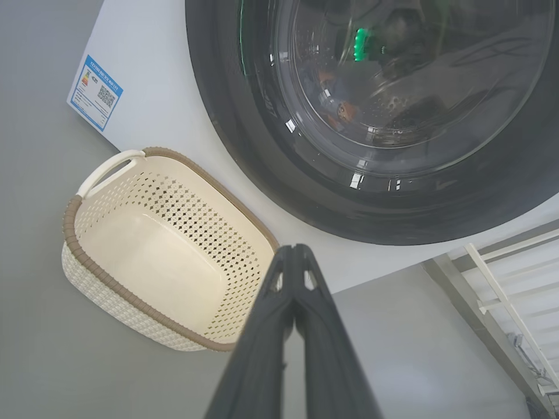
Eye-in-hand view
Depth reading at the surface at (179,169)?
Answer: 18.3 inches
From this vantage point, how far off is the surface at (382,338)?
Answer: 33.7 inches
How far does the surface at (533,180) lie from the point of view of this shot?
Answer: 11.6 inches
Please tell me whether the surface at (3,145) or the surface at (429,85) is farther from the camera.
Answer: the surface at (3,145)
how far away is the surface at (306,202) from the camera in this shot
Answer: 15.9 inches
